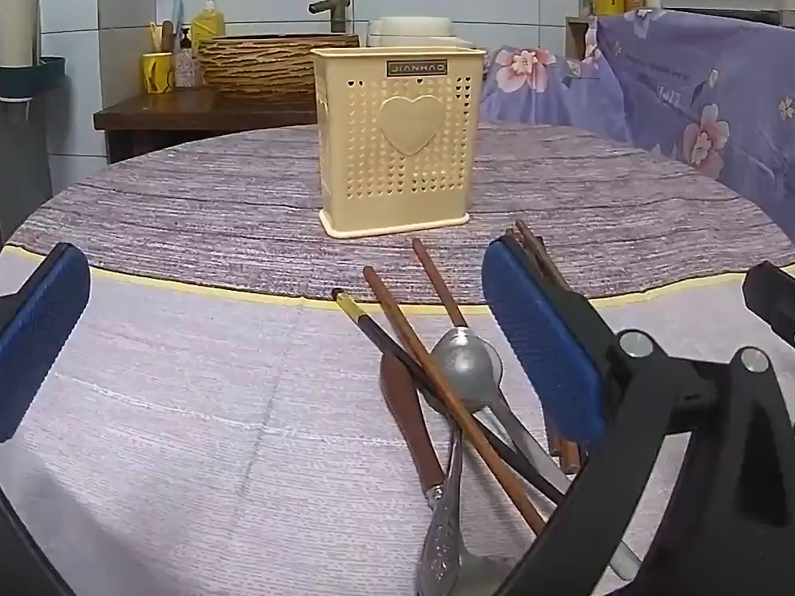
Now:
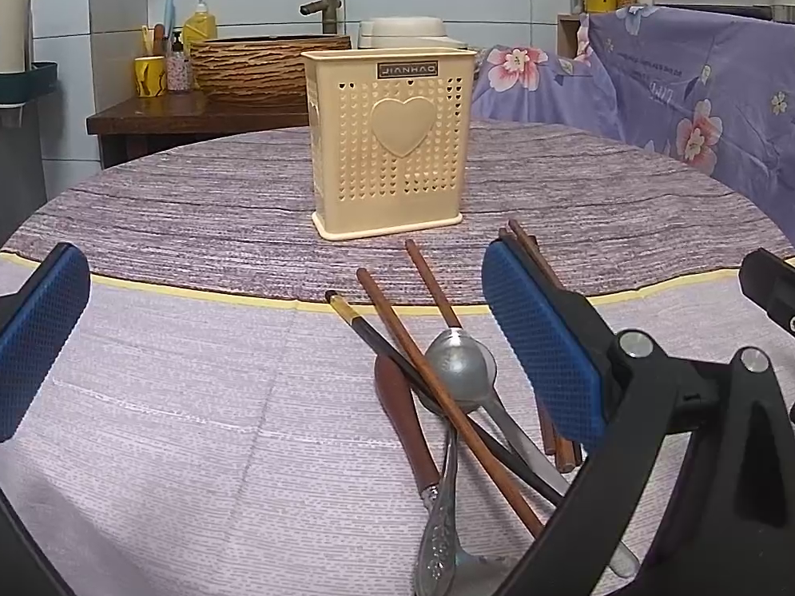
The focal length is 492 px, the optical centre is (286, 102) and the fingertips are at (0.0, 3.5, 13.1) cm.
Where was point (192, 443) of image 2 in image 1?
[196, 440]
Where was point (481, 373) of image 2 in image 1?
[487, 373]
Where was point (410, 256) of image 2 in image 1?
[416, 255]
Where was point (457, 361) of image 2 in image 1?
[463, 360]
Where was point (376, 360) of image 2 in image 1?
[382, 358]
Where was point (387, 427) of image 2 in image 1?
[392, 425]
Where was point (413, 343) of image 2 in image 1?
[419, 342]
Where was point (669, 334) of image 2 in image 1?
[674, 336]
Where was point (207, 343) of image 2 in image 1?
[213, 340]
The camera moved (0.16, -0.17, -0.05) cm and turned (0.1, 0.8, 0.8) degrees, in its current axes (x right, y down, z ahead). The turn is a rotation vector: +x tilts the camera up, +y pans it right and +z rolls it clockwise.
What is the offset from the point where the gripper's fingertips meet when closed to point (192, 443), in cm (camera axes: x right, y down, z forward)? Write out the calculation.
Match in image 1: (196, 440)
Lens distortion: too large to triangulate
Estimated depth ≈ 18.3 cm
Right of the camera ≈ -4.3 cm
Down from the camera ≈ 15.7 cm
From the fingertips = (right, down, depth) - fingertips = (-4.3, 15.7, 18.3) - (0.0, 3.5, 13.1) = (-4.3, 12.2, 5.2) cm
Would the fingertips close on that exact spot? no
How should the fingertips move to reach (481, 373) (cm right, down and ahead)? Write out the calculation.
Match in image 1: (487, 373)
Lens distortion: too large to triangulate
Estimated depth ≈ 20.3 cm
Right of the camera ≈ 9.7 cm
Down from the camera ≈ 13.4 cm
From the fingertips = (right, down, depth) - fingertips = (9.7, 13.4, 20.3) - (0.0, 3.5, 13.1) = (9.7, 9.9, 7.2) cm
Would the fingertips close on that exact spot? no
